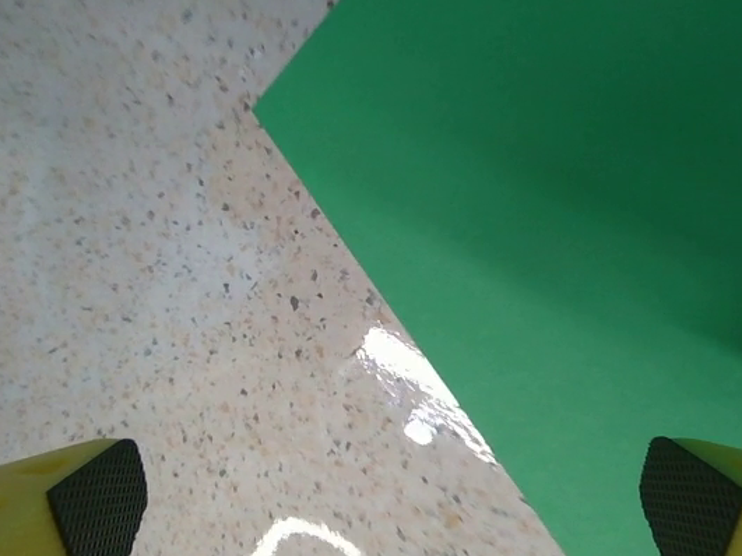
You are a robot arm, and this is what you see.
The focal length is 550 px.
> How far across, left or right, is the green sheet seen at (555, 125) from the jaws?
right: 3.7 centimetres
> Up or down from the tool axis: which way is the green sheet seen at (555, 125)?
up
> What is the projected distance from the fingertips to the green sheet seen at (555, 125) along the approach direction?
5.8 centimetres
